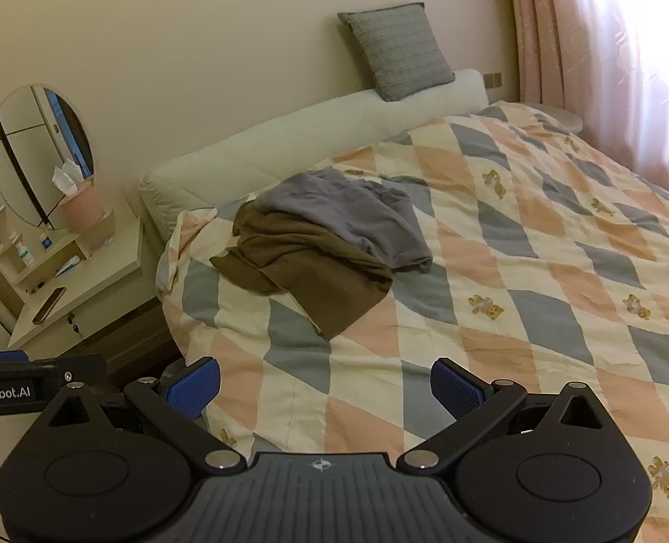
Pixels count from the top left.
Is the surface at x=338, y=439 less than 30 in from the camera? Yep
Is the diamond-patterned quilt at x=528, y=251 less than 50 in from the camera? Yep
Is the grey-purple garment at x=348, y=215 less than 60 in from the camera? Yep
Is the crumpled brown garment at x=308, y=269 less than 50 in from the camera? Yep
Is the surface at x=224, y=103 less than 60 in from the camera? Yep
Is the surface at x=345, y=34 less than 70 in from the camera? Yep
